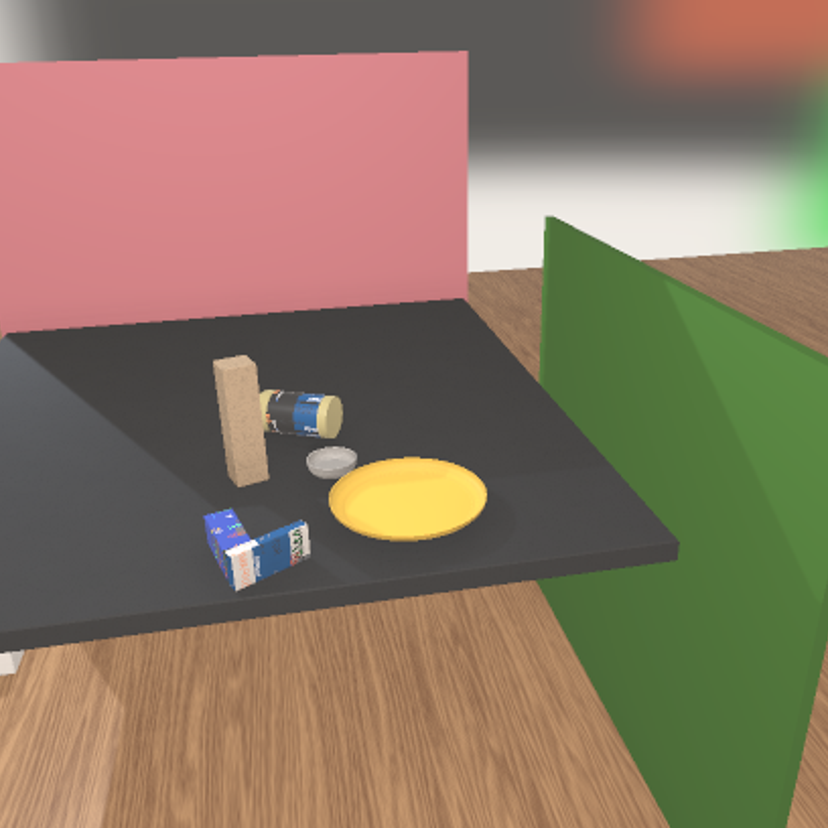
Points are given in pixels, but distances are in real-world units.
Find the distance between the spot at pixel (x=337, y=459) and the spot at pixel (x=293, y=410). ~12 cm
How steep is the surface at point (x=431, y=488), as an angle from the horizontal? ~0°
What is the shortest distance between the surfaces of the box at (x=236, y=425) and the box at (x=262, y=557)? ~20 cm
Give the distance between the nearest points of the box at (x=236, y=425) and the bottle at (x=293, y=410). ~9 cm
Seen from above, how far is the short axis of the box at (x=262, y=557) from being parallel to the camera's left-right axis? ~51°
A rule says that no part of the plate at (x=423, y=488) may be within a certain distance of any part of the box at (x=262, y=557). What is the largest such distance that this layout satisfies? ~6 cm
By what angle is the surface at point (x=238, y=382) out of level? ~90°
